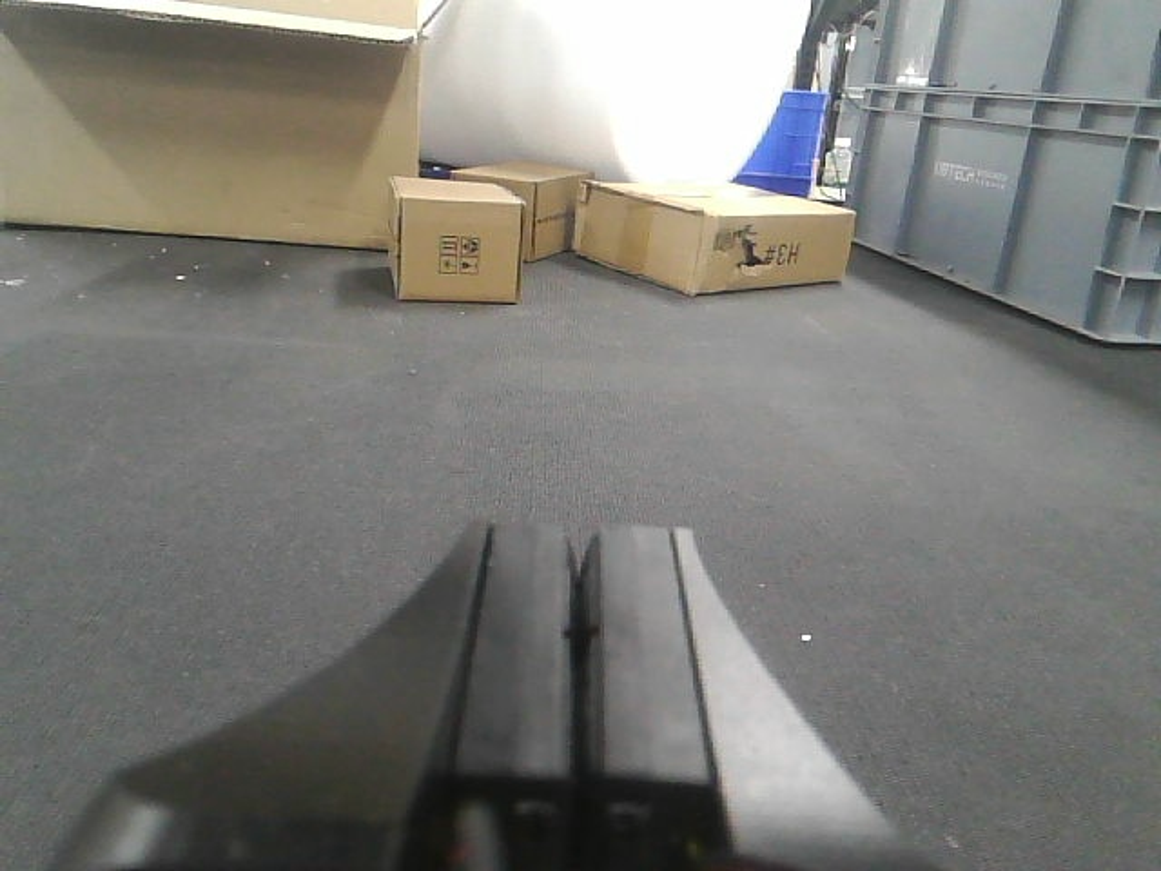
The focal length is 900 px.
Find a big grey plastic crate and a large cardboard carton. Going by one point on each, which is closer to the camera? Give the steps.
Big grey plastic crate: at (1025, 198), depth ≈ 94.6 cm
Large cardboard carton: at (458, 231), depth ≈ 79.7 cm
Compare the depths: 79.7 < 94.6
Answer: large cardboard carton
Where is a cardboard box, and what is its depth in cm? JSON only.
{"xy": [695, 240], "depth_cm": 91.5}
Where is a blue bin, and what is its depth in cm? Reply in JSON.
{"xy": [780, 164], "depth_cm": 157.3}
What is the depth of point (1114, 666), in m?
0.369
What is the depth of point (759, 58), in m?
1.245
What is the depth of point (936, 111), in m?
1.097
